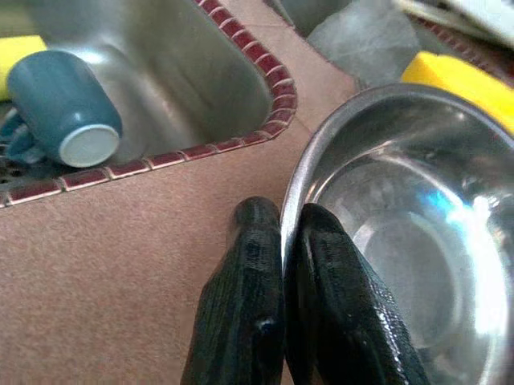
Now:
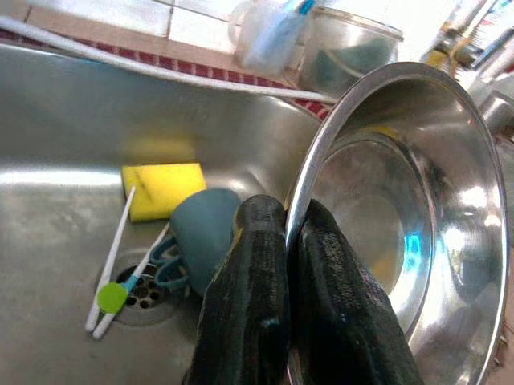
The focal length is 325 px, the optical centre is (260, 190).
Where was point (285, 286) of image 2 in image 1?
on the gripper
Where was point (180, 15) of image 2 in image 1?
out of view
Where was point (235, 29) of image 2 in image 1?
out of view
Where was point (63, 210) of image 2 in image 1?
out of view
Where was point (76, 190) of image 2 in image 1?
out of view
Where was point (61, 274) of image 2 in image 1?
out of view
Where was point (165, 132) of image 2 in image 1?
out of view
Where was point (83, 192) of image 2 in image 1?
out of view
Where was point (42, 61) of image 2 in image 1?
out of view
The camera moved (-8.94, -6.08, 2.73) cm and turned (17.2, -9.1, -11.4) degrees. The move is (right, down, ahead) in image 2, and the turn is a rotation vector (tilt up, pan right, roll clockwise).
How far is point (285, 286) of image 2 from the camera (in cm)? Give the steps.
In image 1: it moves with the camera, so can't triangulate
Estimated depth ~ 6.5 cm
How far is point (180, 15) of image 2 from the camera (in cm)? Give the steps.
In image 1: out of view, so can't triangulate
Estimated depth ~ 37.4 cm
